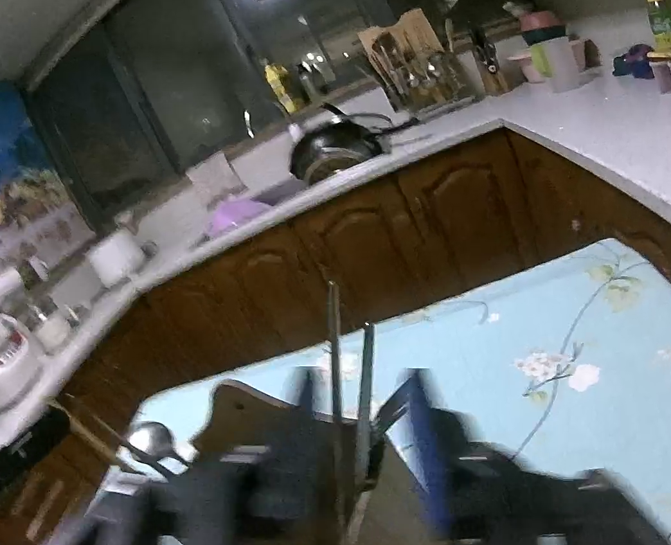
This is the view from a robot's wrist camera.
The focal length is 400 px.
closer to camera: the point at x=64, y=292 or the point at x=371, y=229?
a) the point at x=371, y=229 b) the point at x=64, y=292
a
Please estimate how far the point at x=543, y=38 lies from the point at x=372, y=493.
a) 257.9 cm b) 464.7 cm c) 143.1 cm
c
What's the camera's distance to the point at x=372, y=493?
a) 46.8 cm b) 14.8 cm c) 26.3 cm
b
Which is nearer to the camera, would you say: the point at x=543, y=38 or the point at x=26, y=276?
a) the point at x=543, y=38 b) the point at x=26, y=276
a
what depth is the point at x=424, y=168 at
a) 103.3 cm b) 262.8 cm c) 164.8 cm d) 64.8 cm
a
